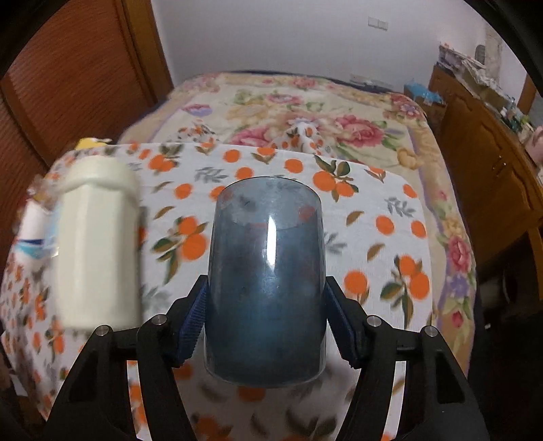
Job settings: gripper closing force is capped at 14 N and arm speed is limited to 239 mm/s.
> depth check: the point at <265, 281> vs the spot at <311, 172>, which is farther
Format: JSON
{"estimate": "spot at <311, 172>"}
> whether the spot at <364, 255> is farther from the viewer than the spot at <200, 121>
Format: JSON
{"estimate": false}
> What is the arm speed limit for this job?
239 mm/s
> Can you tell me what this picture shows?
Two black gripper fingers are on either side of a shiny blue-grey rounded object above a table with patterned cloths, with a pale cylinder and other blurry items to the left.
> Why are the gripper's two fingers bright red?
They aren't red; the gripper's fingers are black.
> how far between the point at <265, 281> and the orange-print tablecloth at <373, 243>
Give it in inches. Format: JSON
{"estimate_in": 4.9}
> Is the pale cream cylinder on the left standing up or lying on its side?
It is standing upright.
